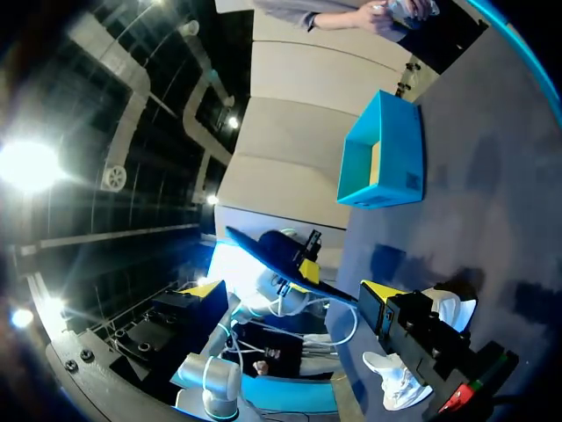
how far away is the surface at (x=174, y=182) from the camera in this shot
A) 801 centimetres
B) 220 centimetres
C) 420 centimetres
C)
Has the surface at (x=295, y=183) got more than 410 centimetres of space between it and the camera?
A) Yes
B) No
B)
Is the surface at (x=262, y=208) more in the foreground than the surface at (x=407, y=151)?
A) No
B) Yes
A)
